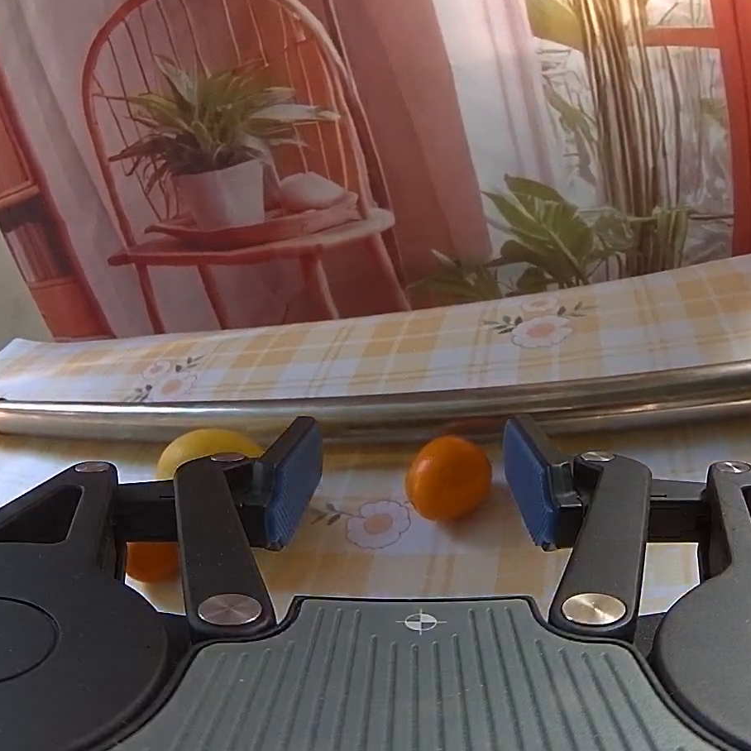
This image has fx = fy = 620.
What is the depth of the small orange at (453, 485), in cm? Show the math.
True size ≈ 3.6 cm
Edges: (419, 451), (476, 508)
Size in the image = √((476 − 419)² + (508 − 451)²) = 81 px
Depth = focal length × true size ÷ size in the image = 620 × 3.6 ÷ 81 = 27.6 cm
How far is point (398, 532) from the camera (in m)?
0.271
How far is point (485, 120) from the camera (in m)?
0.659
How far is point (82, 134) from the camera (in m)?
0.800
